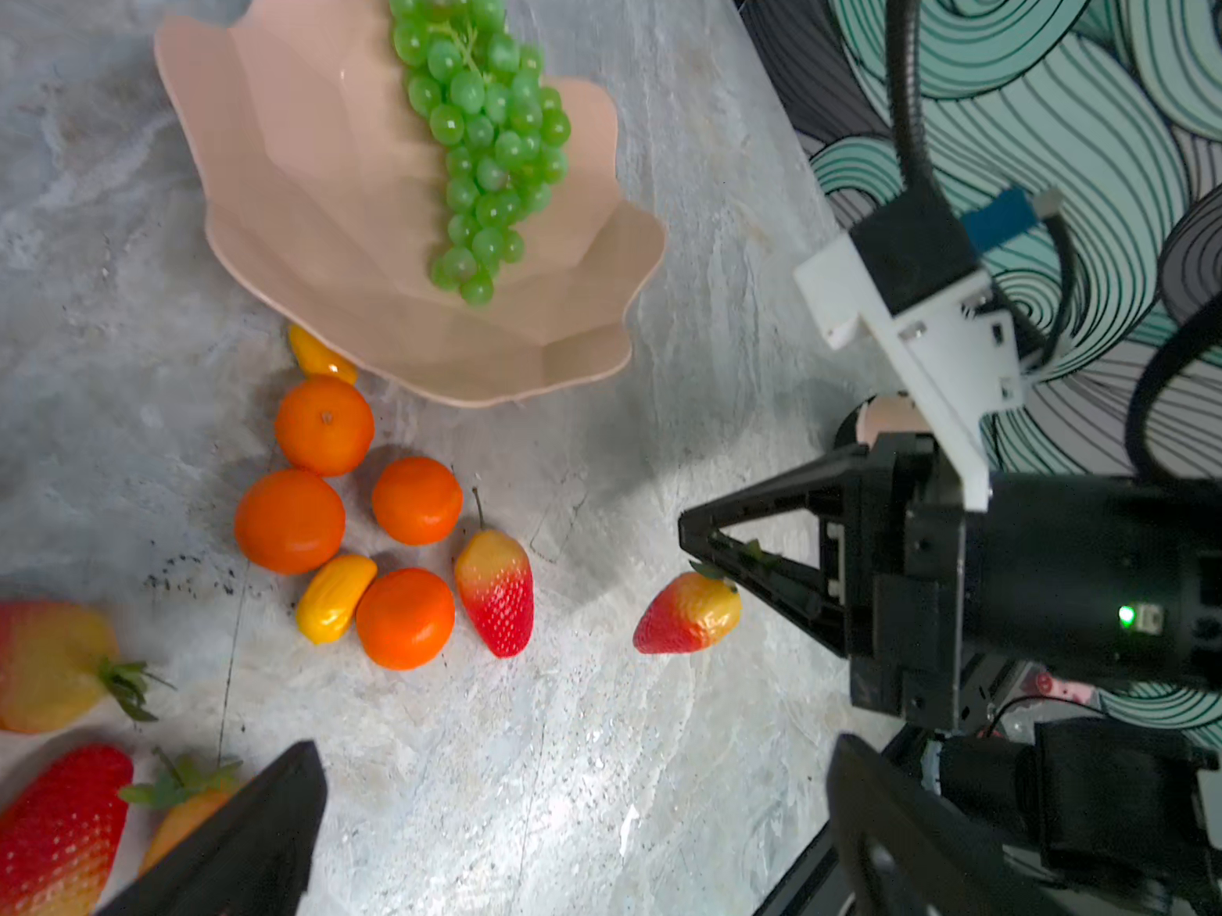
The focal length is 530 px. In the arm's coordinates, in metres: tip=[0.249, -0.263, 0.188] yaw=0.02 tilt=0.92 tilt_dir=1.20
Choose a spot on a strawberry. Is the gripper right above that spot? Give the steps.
Strawberry: pixel (496, 590)
Where the gripper would land: (394, 708)
Offset right in the image ≈ 0.037 m
Offset up in the image ≈ 0.049 m
Image right, in the arm's axes = (cos(yaw), sin(yaw)) = (cos(0.02), sin(0.02)) = (1.000, 0.020)
Image up, in the arm's axes = (-sin(yaw), cos(yaw)) = (-0.020, 1.000)
Move = offset right × image right + offset up × image up = 0.037 × (1.000, 0.020) + 0.049 × (-0.020, 1.000) = (0.036, 0.050) m
New position = tip + move = (0.249, -0.263) + (0.036, 0.050) = (0.285, -0.213) m
Length of the move = √(0.036² + 0.050²) = 0.062 m
Lined up (within 0.02 m)? 0.062 ≥ 0.02, so no
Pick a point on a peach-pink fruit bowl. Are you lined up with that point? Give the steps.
Peach-pink fruit bowl: pixel (326, 182)
Where the gripper would land: (394, 708)
Offset right in the image ≈ -0.069 m
Offset up in the image ≈ 0.249 m
Image right, in the arm's axes = (cos(yaw), sin(yaw)) = (cos(0.02), sin(0.02)) = (1.000, 0.020)
Image up, in the arm's axes = (-sin(yaw), cos(yaw)) = (-0.020, 1.000)
Move = offset right × image right + offset up × image up = -0.069 × (1.000, 0.020) + 0.249 × (-0.020, 1.000) = (-0.074, 0.248) m
New position = tip + move = (0.249, -0.263) + (-0.074, 0.248) = (0.175, -0.015) m
Length of the move = √((-0.074)² + 0.248²) = 0.259 m
Lined up (within 0.02 m)? 0.259 ≥ 0.02, so no
